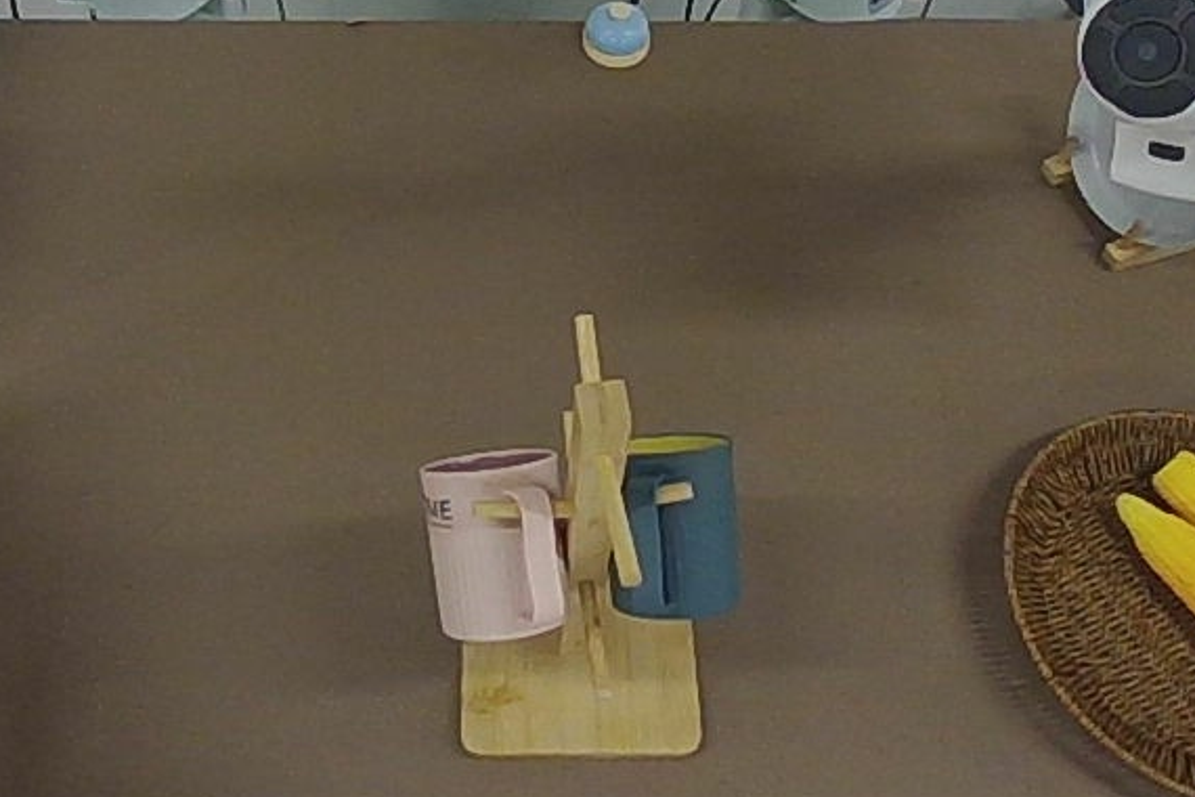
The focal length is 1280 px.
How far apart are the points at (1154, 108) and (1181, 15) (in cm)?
5.2
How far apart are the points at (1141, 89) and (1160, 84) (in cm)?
1.0
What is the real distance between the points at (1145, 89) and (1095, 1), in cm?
5.6
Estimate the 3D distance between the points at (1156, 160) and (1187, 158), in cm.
1.8
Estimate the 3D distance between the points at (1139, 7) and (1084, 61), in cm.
4.0
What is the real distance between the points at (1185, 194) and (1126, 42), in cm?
18.2
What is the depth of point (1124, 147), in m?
0.844
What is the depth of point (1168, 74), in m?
0.693
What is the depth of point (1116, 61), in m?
0.705
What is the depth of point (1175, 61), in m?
0.690
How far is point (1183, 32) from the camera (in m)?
0.684
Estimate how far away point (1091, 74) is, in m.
0.717
